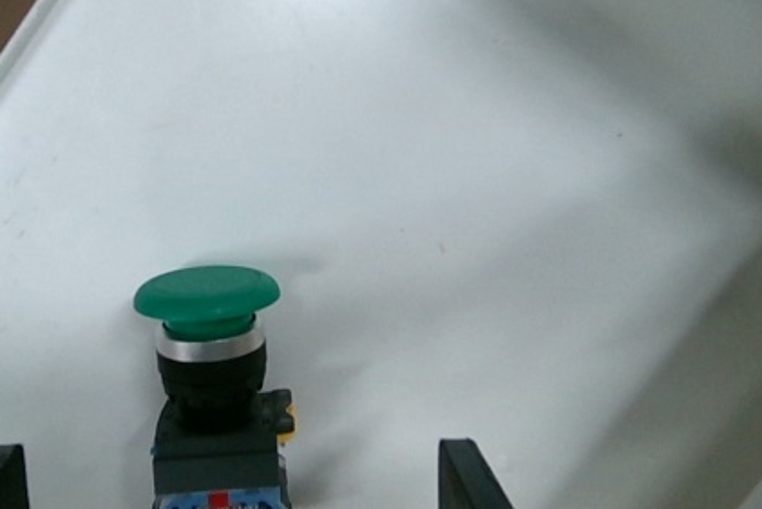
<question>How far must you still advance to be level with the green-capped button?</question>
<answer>Roughly 0.8cm ahead of the tips.</answer>
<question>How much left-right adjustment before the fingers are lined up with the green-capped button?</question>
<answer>It comes to 0.7cm left.</answer>
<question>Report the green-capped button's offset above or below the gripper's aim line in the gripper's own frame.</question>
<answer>Nudge it 3.4cm up.</answer>
